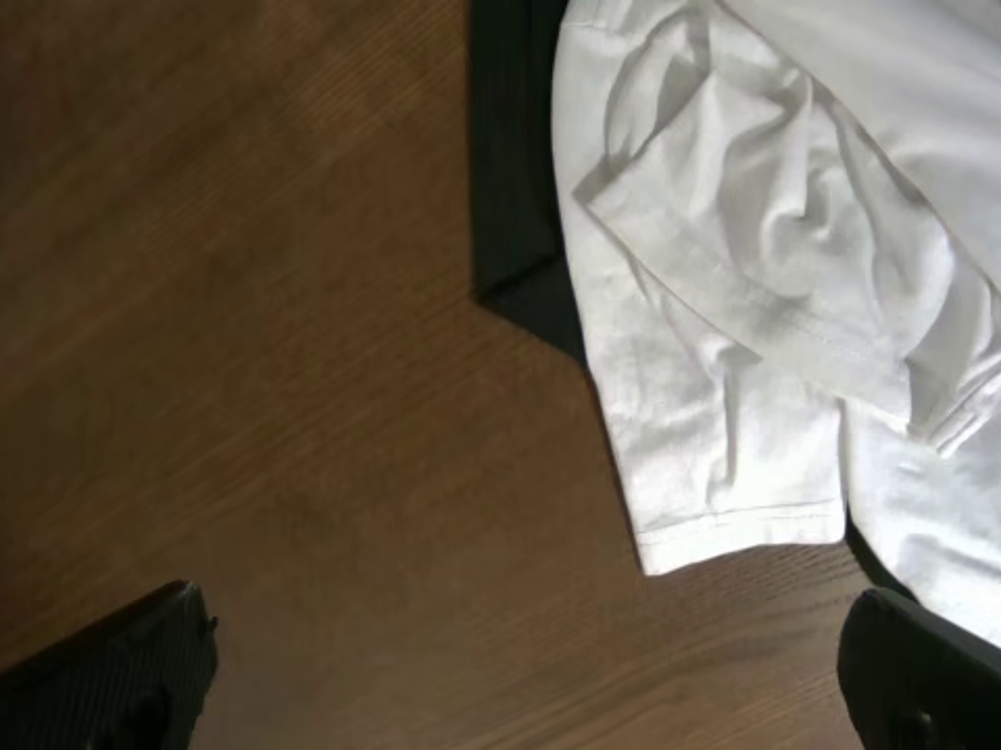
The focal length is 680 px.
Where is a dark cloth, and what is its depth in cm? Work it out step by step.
Position in the image: (514, 190)
Edges: (470, 183), (554, 179)
Size in pixels = √((554 - 470)² + (183 - 179)²) = 84 px
Actual size ≈ 3.4 cm
Depth = focal length · actual size / size in pixels = 680 · 3.4 / 84 = 27.5 cm
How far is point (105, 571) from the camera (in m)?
0.312
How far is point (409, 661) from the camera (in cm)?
30.4
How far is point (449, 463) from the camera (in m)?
0.291
